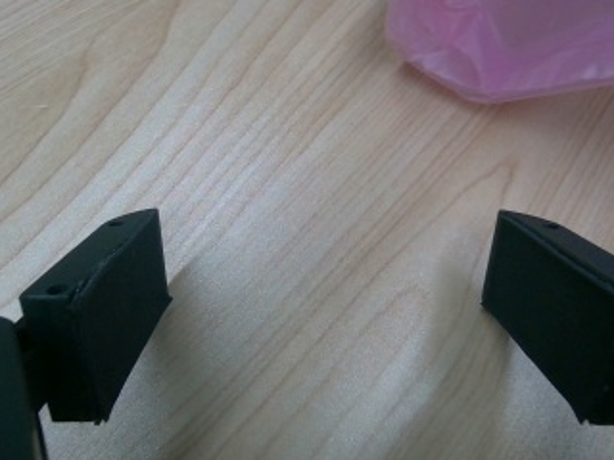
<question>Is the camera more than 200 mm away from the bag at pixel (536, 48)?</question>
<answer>nope</answer>
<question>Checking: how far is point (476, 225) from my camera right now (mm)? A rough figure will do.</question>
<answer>114 mm</answer>
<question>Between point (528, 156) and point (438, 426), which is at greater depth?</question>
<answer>point (528, 156)</answer>
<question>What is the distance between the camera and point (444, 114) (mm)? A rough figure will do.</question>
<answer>131 mm</answer>
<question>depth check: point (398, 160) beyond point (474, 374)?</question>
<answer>yep</answer>
